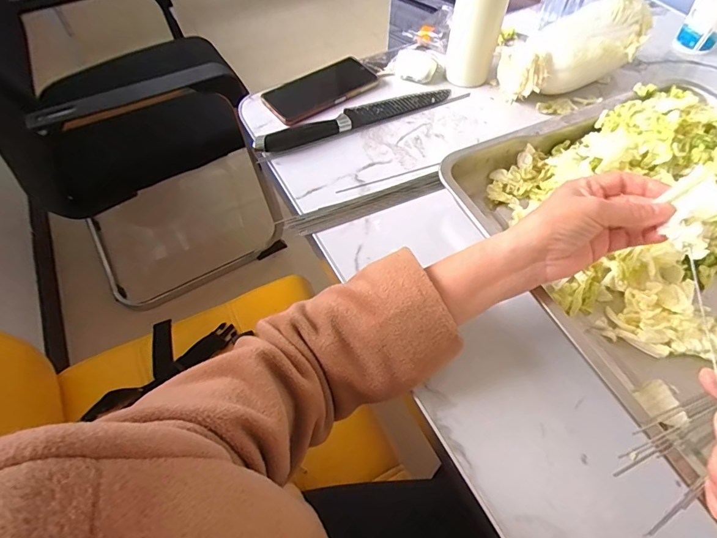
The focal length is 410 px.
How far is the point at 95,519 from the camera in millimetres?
145

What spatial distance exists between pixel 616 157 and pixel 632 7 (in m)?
0.286

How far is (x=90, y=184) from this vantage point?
985 millimetres

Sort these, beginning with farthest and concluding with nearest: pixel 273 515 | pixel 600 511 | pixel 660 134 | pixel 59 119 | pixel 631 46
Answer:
pixel 59 119 > pixel 631 46 > pixel 660 134 > pixel 600 511 > pixel 273 515

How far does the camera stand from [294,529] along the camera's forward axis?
0.240 m

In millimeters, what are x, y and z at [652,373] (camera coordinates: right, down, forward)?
(268, 95, 377)

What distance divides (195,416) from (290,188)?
0.317m

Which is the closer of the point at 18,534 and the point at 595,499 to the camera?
the point at 18,534

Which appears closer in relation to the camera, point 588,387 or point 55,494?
point 55,494

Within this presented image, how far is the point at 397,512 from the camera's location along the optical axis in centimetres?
48.9

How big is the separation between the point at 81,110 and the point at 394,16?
821 mm

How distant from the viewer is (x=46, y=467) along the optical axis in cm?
15.0

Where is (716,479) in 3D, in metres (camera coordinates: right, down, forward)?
(0.217, 0.127, 0.251)

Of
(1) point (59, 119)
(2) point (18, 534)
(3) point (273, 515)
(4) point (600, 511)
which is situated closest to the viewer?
(2) point (18, 534)

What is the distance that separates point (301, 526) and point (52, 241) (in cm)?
148.5

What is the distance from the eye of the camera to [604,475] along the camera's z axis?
1.080 ft

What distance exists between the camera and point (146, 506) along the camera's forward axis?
6.29 inches

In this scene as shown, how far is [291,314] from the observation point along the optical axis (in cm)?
35.2

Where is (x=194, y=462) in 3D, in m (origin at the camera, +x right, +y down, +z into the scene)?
(-0.076, 0.090, 0.192)

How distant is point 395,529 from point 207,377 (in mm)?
323

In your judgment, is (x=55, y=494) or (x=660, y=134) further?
(x=660, y=134)

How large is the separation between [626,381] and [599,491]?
0.328 ft

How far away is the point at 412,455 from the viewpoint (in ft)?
2.147
